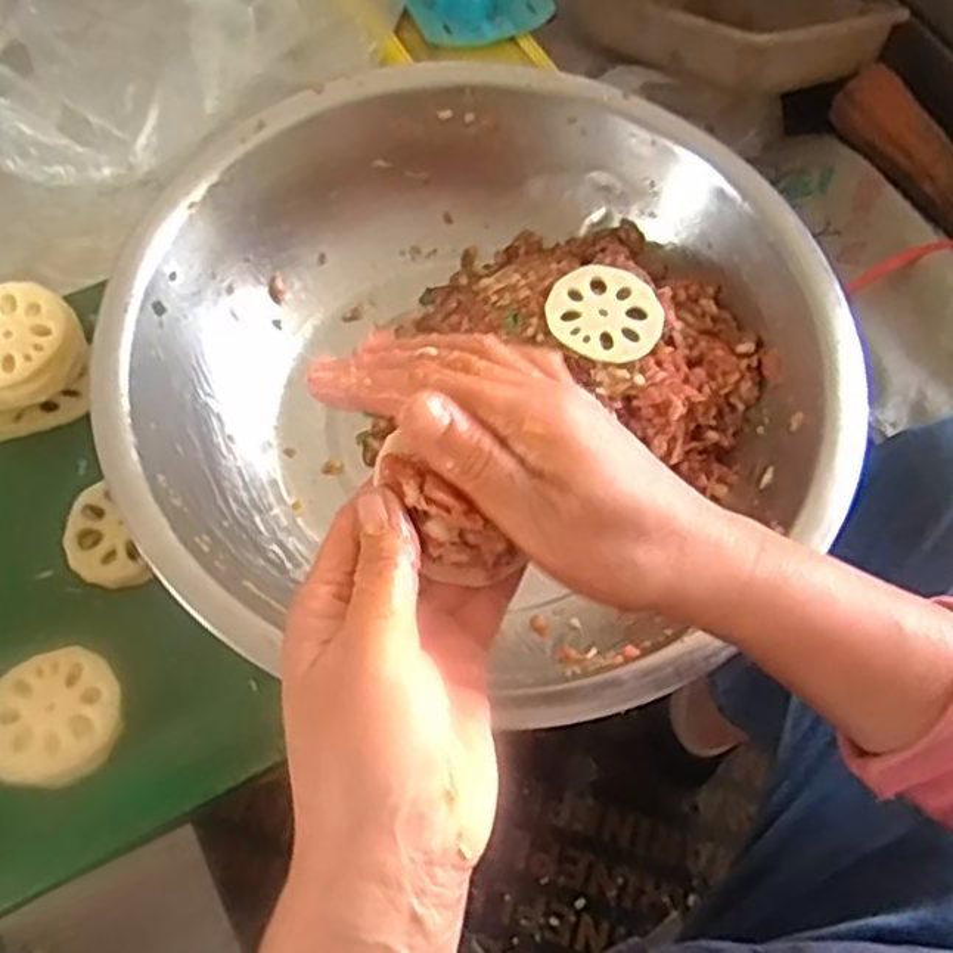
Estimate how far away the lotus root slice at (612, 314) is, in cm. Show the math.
Edge pixels: (544, 314), (665, 314)
Real span ~ 6.8 cm
Apparent span = 665 - 544 = 121 px
Focal length ~ 910 px
Depth = focal length * real span / apparent span = 910 * 6.8 / 121 = 51.1 cm
